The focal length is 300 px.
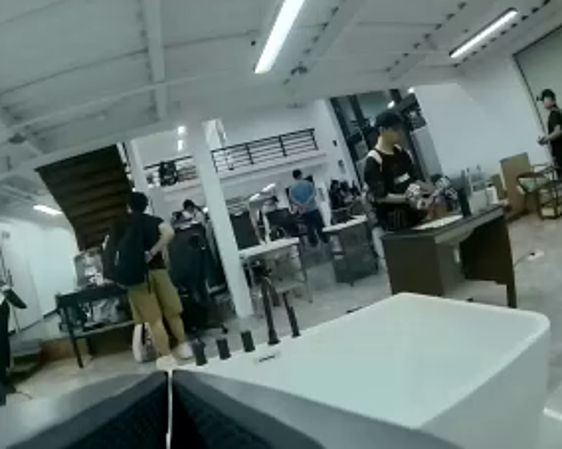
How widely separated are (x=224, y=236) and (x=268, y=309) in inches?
103.15

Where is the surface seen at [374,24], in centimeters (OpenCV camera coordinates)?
(126.5, -233.8, 337.7)

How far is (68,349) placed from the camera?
292.4 cm

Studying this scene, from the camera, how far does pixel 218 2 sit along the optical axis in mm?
2176

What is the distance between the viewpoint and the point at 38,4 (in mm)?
1294

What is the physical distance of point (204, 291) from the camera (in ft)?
10.079

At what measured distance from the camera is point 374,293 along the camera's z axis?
139.06 inches

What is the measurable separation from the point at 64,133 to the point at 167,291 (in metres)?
2.566

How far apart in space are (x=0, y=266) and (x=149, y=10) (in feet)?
14.954

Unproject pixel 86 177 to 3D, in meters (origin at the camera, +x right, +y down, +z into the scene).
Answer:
(-2.914, -0.763, 3.857)

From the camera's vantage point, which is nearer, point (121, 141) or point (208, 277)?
point (121, 141)

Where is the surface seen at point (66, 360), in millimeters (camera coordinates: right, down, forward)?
(-2541, 1772, 2851)

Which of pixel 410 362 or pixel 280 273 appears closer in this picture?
pixel 410 362

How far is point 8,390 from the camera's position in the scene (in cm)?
195.7

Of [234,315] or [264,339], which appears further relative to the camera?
[234,315]

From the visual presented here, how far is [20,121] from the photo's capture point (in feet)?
7.607

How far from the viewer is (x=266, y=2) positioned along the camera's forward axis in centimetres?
240.6

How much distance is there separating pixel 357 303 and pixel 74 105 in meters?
3.639

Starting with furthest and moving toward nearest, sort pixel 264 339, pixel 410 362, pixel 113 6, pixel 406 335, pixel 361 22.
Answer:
pixel 361 22
pixel 264 339
pixel 113 6
pixel 406 335
pixel 410 362

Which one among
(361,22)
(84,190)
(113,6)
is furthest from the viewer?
(84,190)

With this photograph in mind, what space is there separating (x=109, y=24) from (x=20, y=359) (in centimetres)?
393.9

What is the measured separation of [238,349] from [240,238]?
1.879m

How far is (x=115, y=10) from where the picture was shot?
174.4 centimetres
